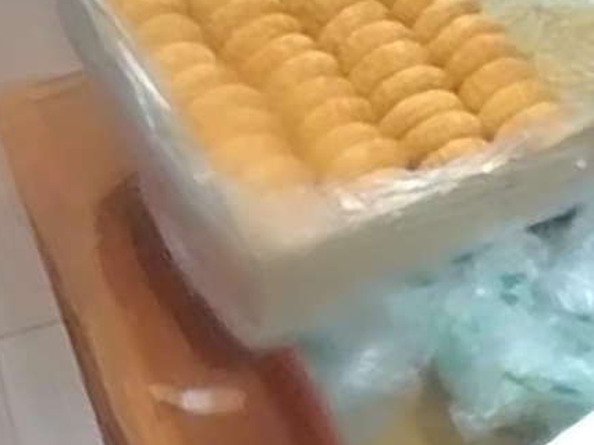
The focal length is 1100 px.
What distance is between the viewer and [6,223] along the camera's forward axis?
75.12 inches

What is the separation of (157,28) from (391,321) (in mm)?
286

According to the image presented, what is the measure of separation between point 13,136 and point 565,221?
473 millimetres

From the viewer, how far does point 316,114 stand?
0.768 meters

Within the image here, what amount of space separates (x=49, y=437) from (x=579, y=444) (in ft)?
3.775

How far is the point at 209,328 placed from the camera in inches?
33.24

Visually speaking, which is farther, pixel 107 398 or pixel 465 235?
pixel 107 398

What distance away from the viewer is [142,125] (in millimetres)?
723

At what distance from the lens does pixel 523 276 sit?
0.754m

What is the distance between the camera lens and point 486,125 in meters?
0.774

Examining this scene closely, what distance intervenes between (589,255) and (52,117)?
1.594 ft

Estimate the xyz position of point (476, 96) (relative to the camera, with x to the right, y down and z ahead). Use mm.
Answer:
(130, -91, 786)

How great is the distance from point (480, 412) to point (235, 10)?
0.347m

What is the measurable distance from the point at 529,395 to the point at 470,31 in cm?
27.9

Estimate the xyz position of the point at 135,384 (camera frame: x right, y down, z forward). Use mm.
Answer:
(-119, 120, 851)

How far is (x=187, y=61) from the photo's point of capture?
2.579 ft

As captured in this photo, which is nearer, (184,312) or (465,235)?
(465,235)

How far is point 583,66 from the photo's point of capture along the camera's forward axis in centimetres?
87.2

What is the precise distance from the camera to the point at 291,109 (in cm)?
77.6

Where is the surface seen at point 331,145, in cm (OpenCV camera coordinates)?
(2.4, -5.2, 74.3)
